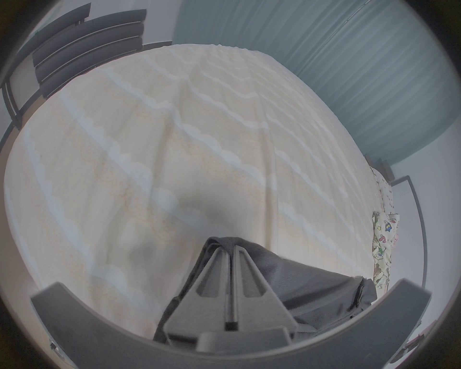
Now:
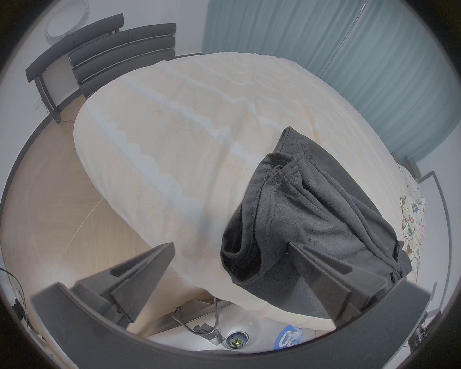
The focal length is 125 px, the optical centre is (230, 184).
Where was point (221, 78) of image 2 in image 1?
[130, 100]
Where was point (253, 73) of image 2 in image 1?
[195, 77]
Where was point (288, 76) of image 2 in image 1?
[254, 76]
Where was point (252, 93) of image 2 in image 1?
[166, 127]
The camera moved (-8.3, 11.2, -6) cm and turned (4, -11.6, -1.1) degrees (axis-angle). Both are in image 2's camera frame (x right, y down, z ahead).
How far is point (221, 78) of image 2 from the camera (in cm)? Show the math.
In image 1: (130, 100)
Lens distortion: too large to triangulate
Depth: about 20.3 cm
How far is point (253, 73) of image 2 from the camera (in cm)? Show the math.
In image 1: (195, 77)
Lens distortion: too large to triangulate
Depth: about 26.1 cm
